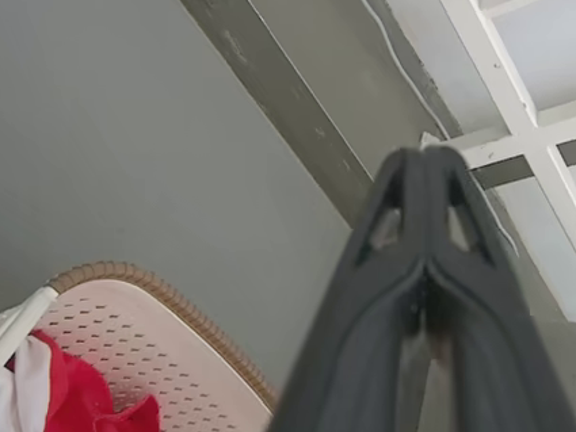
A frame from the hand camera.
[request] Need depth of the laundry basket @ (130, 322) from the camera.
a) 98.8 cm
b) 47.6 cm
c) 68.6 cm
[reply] b
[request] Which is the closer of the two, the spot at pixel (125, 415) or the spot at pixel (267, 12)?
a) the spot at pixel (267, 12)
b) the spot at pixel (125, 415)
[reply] b
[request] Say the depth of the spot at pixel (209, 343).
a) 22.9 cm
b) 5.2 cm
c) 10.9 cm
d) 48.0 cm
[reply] d
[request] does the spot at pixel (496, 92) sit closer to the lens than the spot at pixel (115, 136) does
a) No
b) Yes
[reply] a
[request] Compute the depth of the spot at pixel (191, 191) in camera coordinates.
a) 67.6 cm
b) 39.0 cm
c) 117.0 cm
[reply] a
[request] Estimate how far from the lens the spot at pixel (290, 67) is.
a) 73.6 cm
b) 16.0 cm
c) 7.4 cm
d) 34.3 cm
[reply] a
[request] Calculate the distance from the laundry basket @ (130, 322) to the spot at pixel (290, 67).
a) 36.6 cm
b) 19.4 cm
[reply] a
